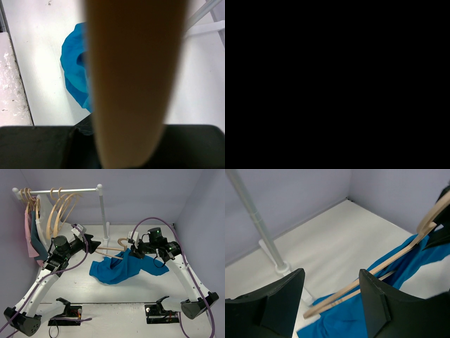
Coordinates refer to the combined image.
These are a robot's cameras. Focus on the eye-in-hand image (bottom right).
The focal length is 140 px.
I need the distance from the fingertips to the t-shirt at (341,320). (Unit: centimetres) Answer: About 29.0 cm
